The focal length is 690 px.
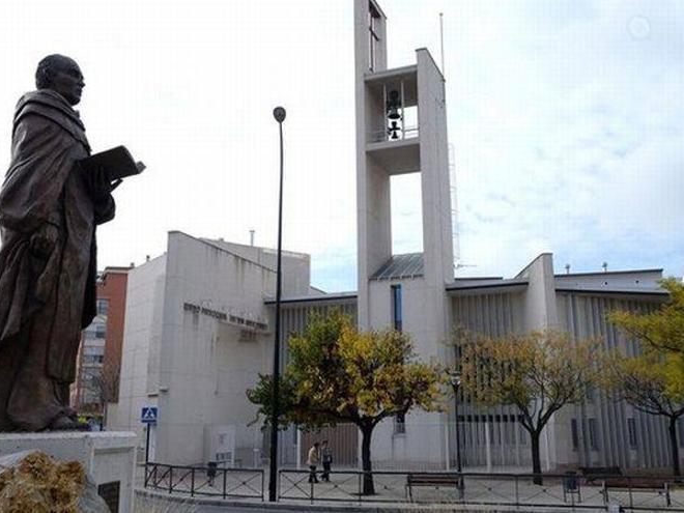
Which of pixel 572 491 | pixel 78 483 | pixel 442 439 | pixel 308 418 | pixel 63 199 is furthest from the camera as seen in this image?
pixel 442 439

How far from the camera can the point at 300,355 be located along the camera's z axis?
23.8 m

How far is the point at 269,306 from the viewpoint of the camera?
3860 centimetres

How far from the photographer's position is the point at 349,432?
3487 cm

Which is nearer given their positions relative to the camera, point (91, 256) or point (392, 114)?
point (91, 256)

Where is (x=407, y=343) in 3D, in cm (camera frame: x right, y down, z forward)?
(233, 307, 2430)

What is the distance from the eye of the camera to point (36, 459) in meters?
4.63

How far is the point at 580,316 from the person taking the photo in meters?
33.2

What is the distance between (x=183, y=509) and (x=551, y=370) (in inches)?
756

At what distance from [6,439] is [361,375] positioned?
1759 centimetres

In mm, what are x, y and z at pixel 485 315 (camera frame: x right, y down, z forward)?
(7243, 2979, 34644)

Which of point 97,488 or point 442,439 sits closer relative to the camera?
point 97,488

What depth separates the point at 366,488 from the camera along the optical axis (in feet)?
68.5

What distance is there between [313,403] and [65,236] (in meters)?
17.9

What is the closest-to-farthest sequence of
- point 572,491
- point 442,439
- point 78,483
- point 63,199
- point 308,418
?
point 78,483
point 63,199
point 572,491
point 308,418
point 442,439

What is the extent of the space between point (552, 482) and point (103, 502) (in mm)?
22764

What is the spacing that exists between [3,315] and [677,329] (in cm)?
2374

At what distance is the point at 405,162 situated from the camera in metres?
36.0

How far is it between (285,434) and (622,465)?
627 inches

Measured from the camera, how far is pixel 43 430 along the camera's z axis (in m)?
5.43

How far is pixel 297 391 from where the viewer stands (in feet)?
76.9

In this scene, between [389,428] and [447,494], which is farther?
[389,428]

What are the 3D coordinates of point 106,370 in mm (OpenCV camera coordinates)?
(-20192, 9771, 59377)
